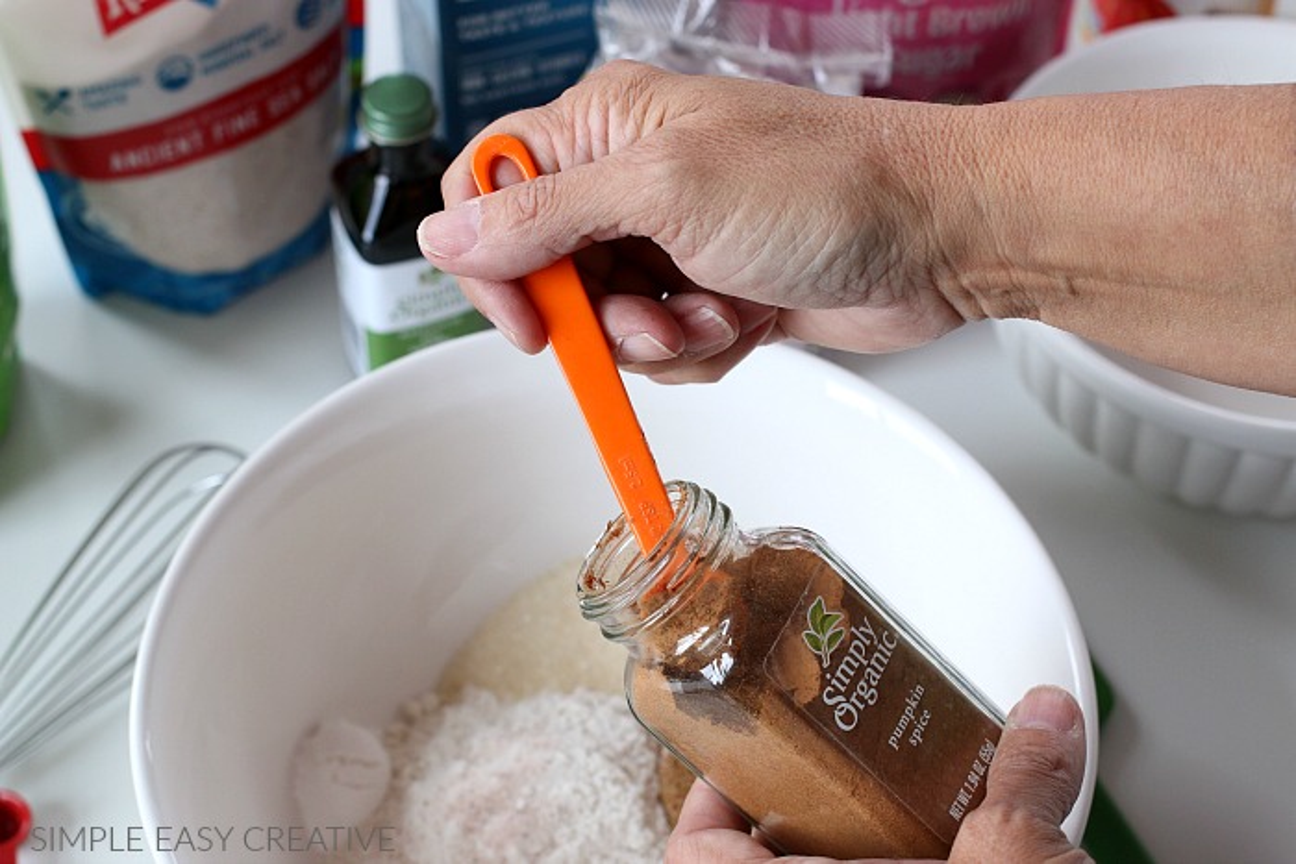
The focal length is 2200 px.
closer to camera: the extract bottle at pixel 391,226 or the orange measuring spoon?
From the camera's viewpoint, the closer of the extract bottle at pixel 391,226 and the orange measuring spoon is the orange measuring spoon.
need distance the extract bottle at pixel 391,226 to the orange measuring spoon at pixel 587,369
The estimated distance from the orange measuring spoon at pixel 587,369 to the extract bottle at pixel 391,226 is 16.6 centimetres.
